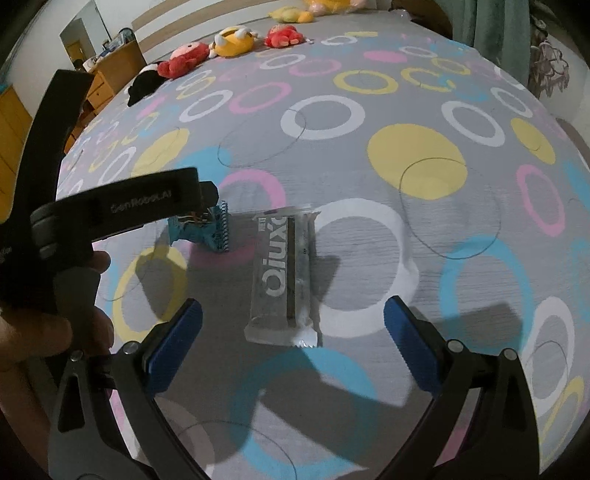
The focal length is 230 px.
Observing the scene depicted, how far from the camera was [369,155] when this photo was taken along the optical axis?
203 millimetres

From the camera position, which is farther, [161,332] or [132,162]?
[132,162]

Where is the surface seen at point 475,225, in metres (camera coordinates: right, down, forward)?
(0.152, -0.010, 0.148)

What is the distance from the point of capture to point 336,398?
0.378ft

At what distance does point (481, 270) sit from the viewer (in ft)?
0.428

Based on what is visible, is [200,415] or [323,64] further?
[323,64]

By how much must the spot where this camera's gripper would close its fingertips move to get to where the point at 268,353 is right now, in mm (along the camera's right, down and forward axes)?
(-19, 42, 9)

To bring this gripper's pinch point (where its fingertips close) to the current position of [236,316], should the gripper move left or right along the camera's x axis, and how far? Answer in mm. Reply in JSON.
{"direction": "left", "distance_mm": 44}

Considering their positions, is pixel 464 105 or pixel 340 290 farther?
pixel 464 105

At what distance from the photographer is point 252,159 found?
23.0cm

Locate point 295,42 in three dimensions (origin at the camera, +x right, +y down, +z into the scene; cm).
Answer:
(0.1, -54.7, 46.4)

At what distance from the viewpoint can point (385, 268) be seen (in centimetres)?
15.0

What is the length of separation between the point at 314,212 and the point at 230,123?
0.655ft

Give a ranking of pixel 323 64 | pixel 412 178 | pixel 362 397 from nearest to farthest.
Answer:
pixel 362 397 < pixel 412 178 < pixel 323 64

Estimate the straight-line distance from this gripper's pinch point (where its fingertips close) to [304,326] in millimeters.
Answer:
24

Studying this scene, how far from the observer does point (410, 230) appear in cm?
15.9

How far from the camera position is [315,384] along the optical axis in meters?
0.122

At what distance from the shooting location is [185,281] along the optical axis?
0.177 metres

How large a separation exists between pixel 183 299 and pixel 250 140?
0.188 meters

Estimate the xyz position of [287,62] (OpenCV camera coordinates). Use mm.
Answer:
(-17, -377, 384)

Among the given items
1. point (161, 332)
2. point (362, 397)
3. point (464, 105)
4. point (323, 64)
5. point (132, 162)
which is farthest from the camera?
point (323, 64)

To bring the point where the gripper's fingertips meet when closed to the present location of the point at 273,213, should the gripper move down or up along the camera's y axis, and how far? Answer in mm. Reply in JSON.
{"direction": "up", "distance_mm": 56}

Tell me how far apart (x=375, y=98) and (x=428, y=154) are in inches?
4.97

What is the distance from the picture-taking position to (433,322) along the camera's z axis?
0.125 m

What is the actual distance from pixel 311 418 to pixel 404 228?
15.2 cm

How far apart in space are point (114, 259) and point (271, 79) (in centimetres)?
38.2

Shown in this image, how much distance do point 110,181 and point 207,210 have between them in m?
0.292
